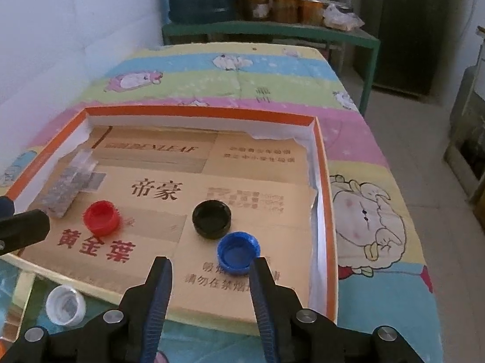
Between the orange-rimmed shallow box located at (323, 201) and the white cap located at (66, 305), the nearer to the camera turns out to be the white cap.
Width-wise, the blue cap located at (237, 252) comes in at 1.2 inches.
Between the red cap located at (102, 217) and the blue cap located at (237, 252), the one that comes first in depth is the blue cap.
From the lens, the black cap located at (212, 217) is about 8.3 inches away.
